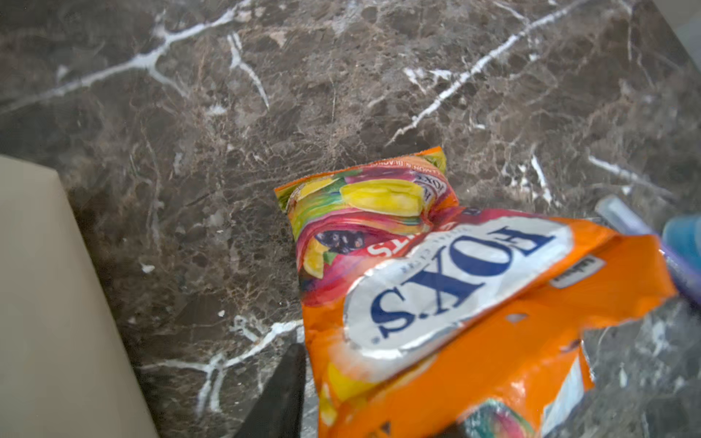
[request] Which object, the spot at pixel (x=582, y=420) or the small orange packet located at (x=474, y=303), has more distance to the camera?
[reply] the spot at pixel (x=582, y=420)
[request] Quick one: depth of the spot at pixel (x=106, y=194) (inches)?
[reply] 6.7in
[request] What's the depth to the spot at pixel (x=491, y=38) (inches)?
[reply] 9.1in
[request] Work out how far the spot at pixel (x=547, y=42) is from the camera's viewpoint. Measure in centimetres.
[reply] 23.8cm
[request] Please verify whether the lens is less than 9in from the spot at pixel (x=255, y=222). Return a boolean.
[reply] true
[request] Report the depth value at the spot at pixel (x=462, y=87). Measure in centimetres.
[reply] 21.7cm
